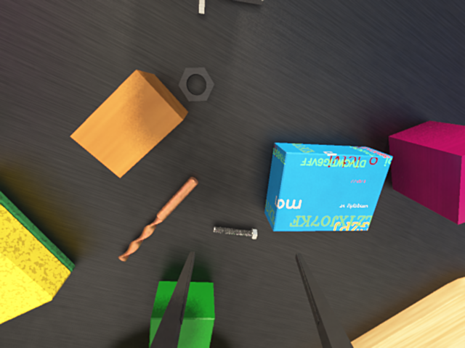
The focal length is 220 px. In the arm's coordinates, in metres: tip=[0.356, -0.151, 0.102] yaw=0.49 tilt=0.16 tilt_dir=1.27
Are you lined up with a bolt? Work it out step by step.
Bolt: at (237, 232)
Spot straight below the gripper: (236, 218)
Gap right in the image ≈ 0.000 m
Gap up in the image ≈ -0.009 m
Image right, in the arm's axes = (cos(yaw), sin(yaw)) = (cos(0.49), sin(0.49)) = (0.882, 0.471)
Image up, in the arm's axes = (-sin(yaw), cos(yaw)) = (-0.471, 0.882)
Move = gap right * image right + gap up * image up = 0.000 * (0.882, 0.471) + (-0.009) * (-0.471, 0.882) = (0.004, -0.008) m
New position = tip + move = (0.356, -0.151) + (0.004, -0.008) = (0.360, -0.159) m
Length of the move = sqrt(0.004^2 + (-0.008)^2) = 0.009 m
Lined up (within 0.02 m)? 0.009 < 0.02, so yes
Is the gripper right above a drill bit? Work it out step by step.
Drill bit: at (161, 215)
Spot straight below the gripper: (236, 218)
Gap right in the image ≈ -0.060 m
Gap up in the image ≈ 0.011 m
Image right, in the arm's axes = (cos(yaw), sin(yaw)) = (cos(0.49), sin(0.49)) = (0.882, 0.471)
Image up, in the arm's axes = (-sin(yaw), cos(yaw)) = (-0.471, 0.882)
Move = gap right * image right + gap up * image up = -0.060 * (0.882, 0.471) + 0.011 * (-0.471, 0.882) = (-0.058, -0.019) m
New position = tip + move = (0.356, -0.151) + (-0.058, -0.019) = (0.298, -0.170) m
Length of the move = sqrt((-0.058)^2 + (-0.019)^2) = 0.061 m
Lined up (within 0.02 m)? 0.061 >= 0.02, so no
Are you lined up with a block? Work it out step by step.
Block: at (130, 122)
Spot straight below the gripper: (236, 218)
Gap right in the image ≈ -0.063 m
Gap up in the image ≈ 0.087 m
Image right, in the arm's axes = (cos(yaw), sin(yaw)) = (cos(0.49), sin(0.49)) = (0.882, 0.471)
Image up, in the arm's axes = (-sin(yaw), cos(yaw)) = (-0.471, 0.882)
Move = gap right * image right + gap up * image up = -0.063 * (0.882, 0.471) + 0.087 * (-0.471, 0.882) = (-0.097, 0.047) m
New position = tip + move = (0.356, -0.151) + (-0.097, 0.047) = (0.259, -0.104) m
Length of the move = sqrt((-0.097)^2 + 0.047^2) = 0.108 m
Lined up (within 0.02 m)? 0.108 >= 0.02, so no
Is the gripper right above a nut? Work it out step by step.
Nut: at (184, 83)
Spot straight below the gripper: (236, 218)
Gap right in the image ≈ -0.037 m
Gap up in the image ≈ 0.106 m
Image right, in the arm's axes = (cos(yaw), sin(yaw)) = (cos(0.49), sin(0.49)) = (0.882, 0.471)
Image up, in the arm's axes = (-sin(yaw), cos(yaw)) = (-0.471, 0.882)
Move = gap right * image right + gap up * image up = -0.037 * (0.882, 0.471) + 0.106 * (-0.471, 0.882) = (-0.083, 0.076) m
New position = tip + move = (0.356, -0.151) + (-0.083, 0.076) = (0.273, -0.075) m
Length of the move = sqrt((-0.083)^2 + 0.076^2) = 0.113 m
Lined up (within 0.02 m)? 0.113 >= 0.02, so no
